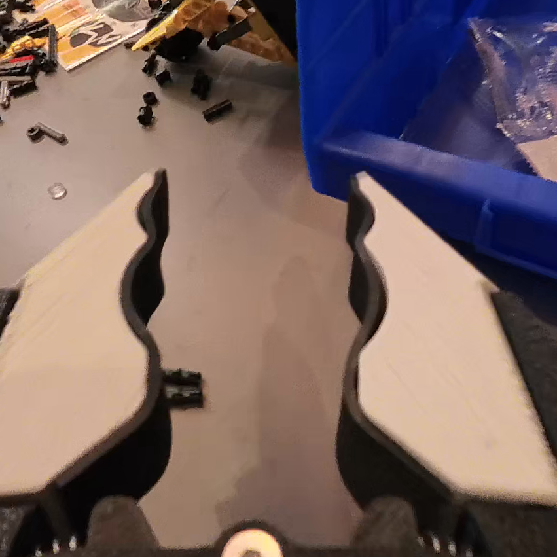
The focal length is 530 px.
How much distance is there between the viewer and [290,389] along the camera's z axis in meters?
0.189

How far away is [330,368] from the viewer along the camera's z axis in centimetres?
19.1

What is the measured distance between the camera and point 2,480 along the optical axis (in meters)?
0.065

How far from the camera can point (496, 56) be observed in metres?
0.242

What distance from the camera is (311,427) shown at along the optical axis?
0.182m

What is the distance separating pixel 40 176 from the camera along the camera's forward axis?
267mm

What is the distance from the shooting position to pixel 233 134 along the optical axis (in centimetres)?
26.3
